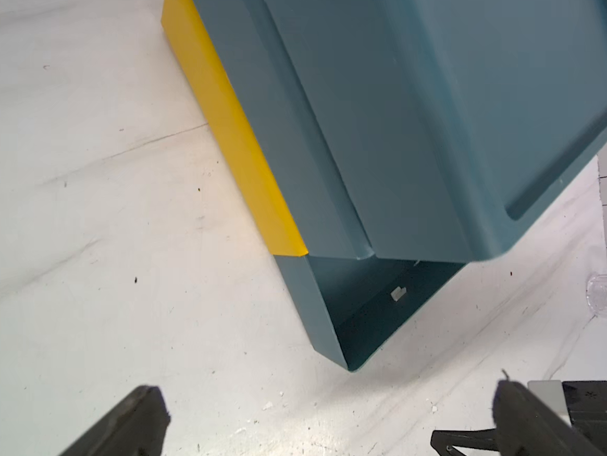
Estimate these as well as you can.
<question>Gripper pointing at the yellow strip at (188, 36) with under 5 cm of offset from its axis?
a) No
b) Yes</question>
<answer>a) No</answer>
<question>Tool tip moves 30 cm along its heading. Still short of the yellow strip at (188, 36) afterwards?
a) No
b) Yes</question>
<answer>a) No</answer>
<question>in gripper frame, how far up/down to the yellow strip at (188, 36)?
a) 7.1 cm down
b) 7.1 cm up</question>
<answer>b) 7.1 cm up</answer>
